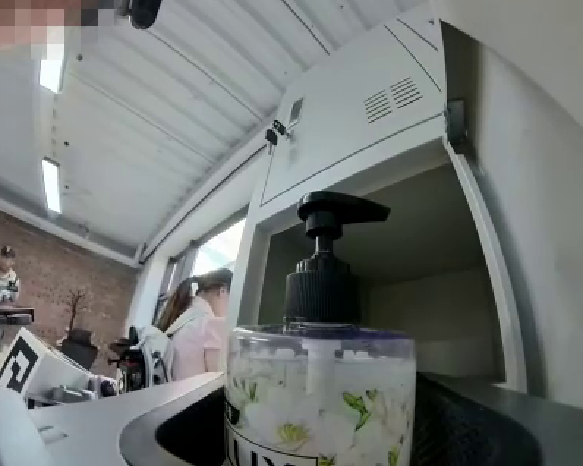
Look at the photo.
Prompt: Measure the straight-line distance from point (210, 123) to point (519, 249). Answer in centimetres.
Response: about 204.2 cm

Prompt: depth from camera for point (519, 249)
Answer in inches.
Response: about 3.1 in

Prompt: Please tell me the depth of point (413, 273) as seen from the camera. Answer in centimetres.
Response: about 43.8 cm

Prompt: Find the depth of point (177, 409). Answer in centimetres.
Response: about 6.0 cm

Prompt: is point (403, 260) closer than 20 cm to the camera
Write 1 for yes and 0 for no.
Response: 0

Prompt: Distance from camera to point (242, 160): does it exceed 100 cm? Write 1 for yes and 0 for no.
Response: 1

